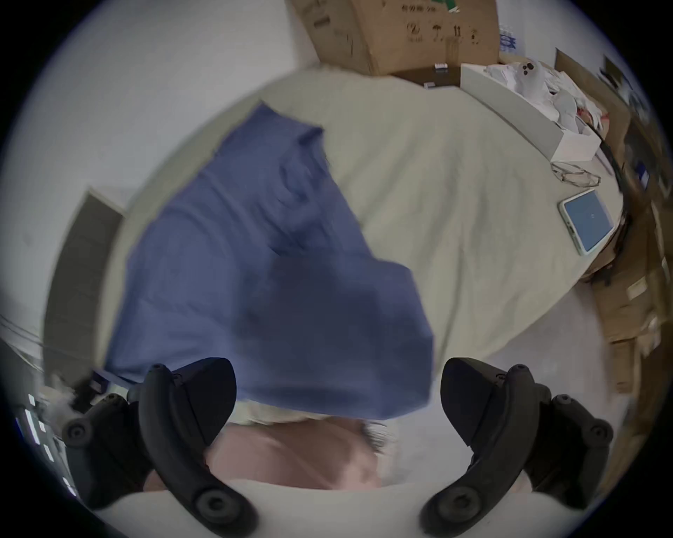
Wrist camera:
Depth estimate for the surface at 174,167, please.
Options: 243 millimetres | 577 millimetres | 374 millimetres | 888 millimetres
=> 577 millimetres
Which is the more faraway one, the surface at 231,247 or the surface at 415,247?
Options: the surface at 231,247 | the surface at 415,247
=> the surface at 231,247
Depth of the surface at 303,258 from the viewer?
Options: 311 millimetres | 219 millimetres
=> 219 millimetres
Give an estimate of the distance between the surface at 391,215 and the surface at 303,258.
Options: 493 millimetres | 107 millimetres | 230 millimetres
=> 107 millimetres
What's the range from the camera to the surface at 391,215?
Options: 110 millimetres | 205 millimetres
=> 205 millimetres
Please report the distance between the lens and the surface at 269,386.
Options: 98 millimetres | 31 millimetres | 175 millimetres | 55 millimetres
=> 175 millimetres
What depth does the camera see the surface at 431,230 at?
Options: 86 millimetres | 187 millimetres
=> 187 millimetres
